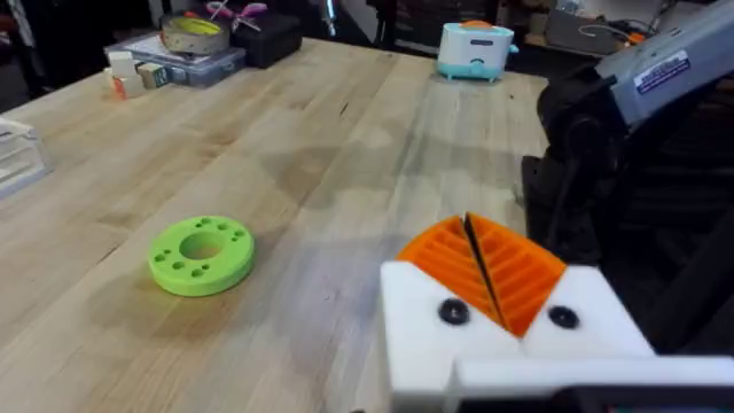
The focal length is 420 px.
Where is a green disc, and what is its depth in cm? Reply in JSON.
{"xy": [202, 250], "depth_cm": 38.5}
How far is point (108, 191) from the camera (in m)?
0.45
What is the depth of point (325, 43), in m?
0.94
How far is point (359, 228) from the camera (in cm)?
43.7
